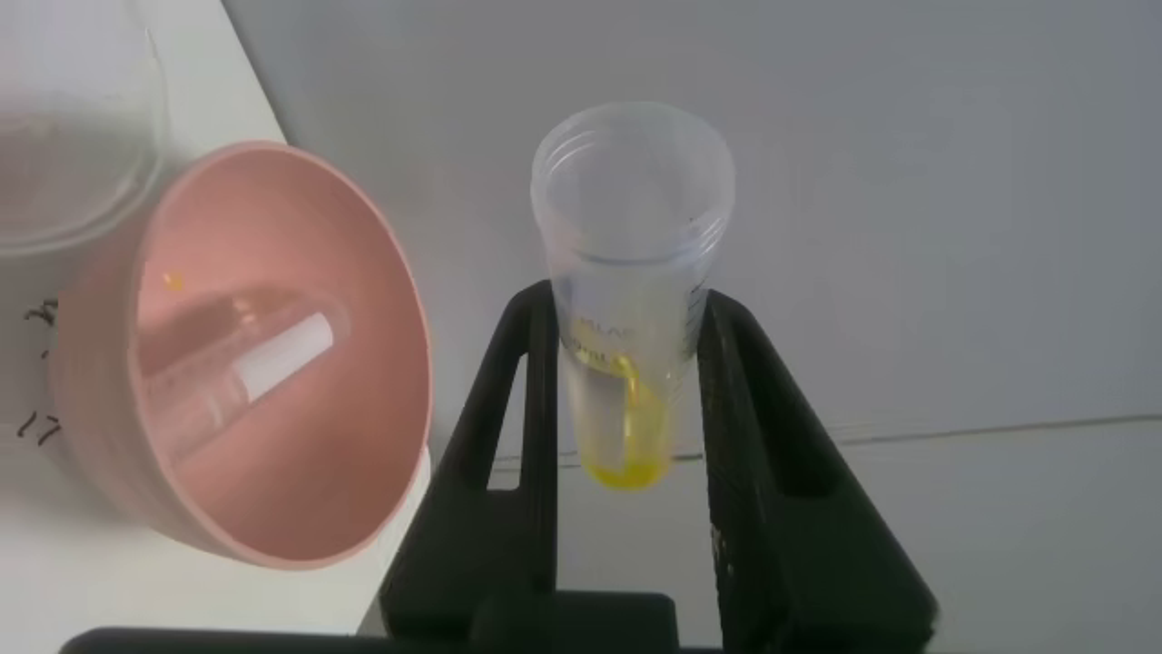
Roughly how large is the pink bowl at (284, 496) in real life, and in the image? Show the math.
True size ≈ 13.1 cm
Opposite edges: (131, 224), (385, 521)
Size in pixels = √((385 - 131)² + (521 - 224)²) = 391 px
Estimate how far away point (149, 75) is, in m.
0.24
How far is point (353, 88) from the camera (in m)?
0.29
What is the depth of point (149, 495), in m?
0.15
